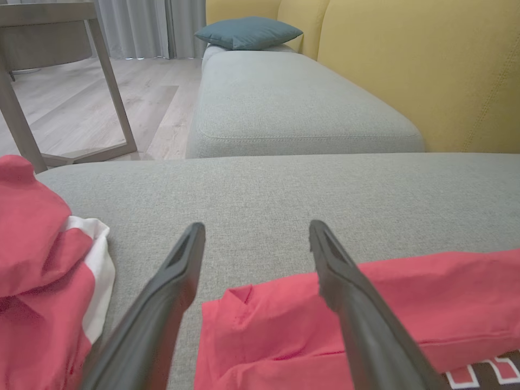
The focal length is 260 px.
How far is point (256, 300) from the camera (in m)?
0.171
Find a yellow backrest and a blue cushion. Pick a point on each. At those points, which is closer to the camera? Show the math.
Yellow backrest: at (452, 71), depth ≈ 57.5 cm
Blue cushion: at (246, 33), depth ≈ 142.9 cm
Depths: 57.5 < 142.9
Closer: yellow backrest
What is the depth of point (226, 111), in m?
0.615
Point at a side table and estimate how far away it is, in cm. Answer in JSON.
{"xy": [7, 43], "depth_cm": 64.6}
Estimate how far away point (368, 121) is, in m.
0.607
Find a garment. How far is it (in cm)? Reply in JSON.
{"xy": [423, 303], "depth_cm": 17.4}
